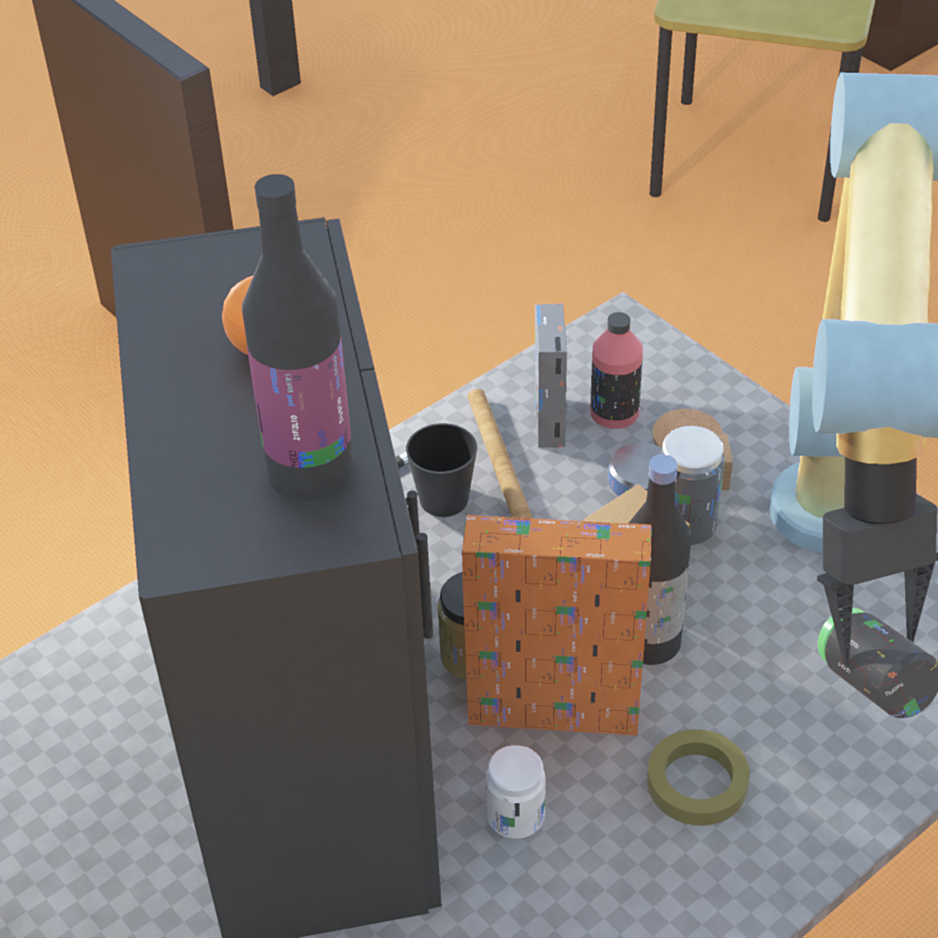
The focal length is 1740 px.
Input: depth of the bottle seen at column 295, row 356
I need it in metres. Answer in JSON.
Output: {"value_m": 1.37}
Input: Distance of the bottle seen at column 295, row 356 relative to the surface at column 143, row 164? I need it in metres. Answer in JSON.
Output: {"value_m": 1.90}
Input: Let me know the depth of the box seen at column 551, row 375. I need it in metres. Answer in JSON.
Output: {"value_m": 2.23}
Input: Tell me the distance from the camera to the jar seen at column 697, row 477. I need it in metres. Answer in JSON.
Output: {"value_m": 2.10}
